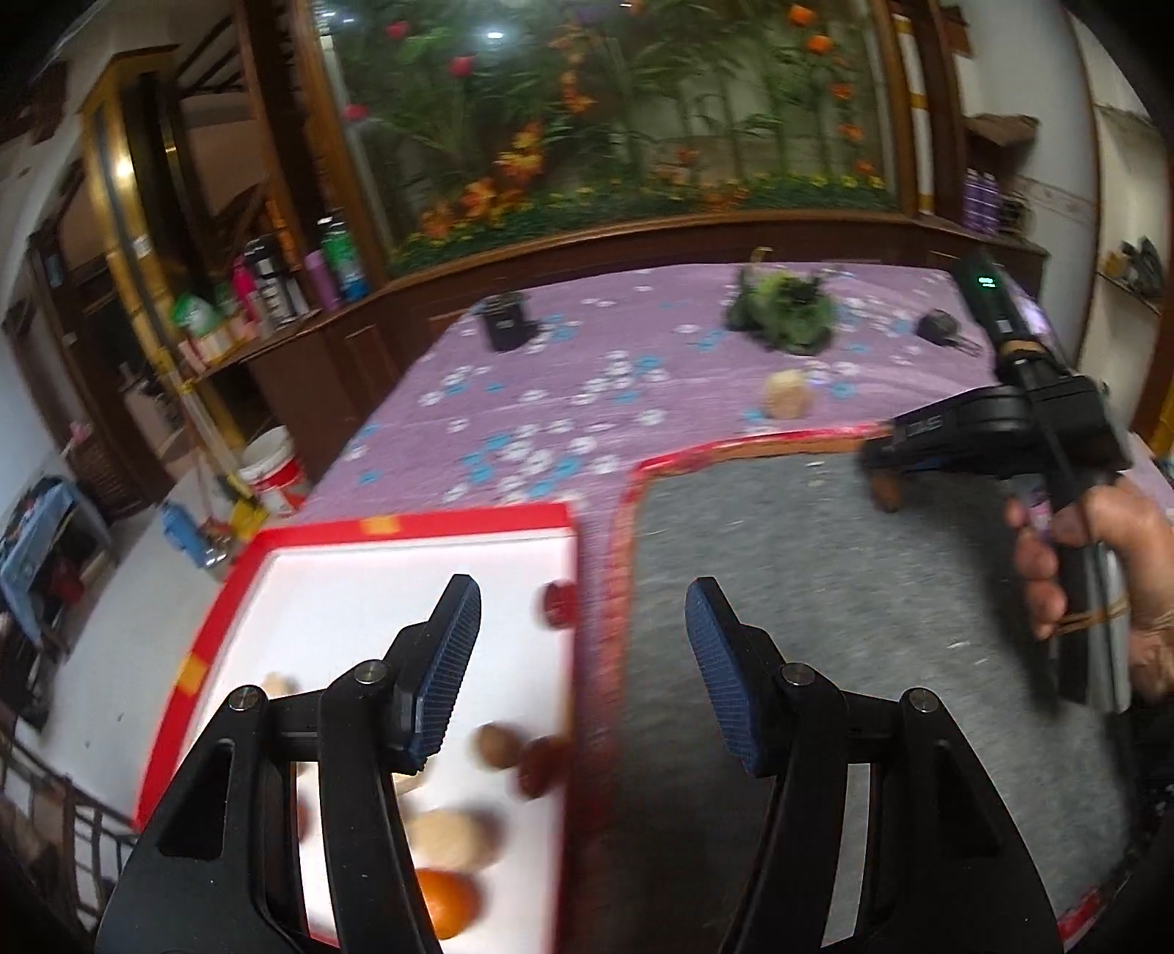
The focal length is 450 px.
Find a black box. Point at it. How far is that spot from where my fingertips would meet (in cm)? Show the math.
Where the fingertips would meet: at (580, 598), depth ≈ 13.1 cm
Black box: at (505, 320), depth ≈ 52.8 cm
Forward = object depth - fingertip depth = 52.8 - 13.1 = 39.7 cm
Right of the fingertips ≈ -9.3 cm
Down from the fingertips ≈ -23.1 cm
Straight-line distance = sqrt(forward^2 + right^2 + down^2) = sqrt(39.7^2 + (-9.3)^2 + (-23.1)^2) = 46.9 cm
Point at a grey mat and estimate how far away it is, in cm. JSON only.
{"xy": [808, 588], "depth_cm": 21.4}
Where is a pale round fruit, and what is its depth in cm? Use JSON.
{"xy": [454, 837], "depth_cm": 12.6}
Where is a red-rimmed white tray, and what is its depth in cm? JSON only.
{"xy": [381, 525], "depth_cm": 28.9}
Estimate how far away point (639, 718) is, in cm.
18.3
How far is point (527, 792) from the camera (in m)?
0.156
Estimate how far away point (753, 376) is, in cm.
38.9
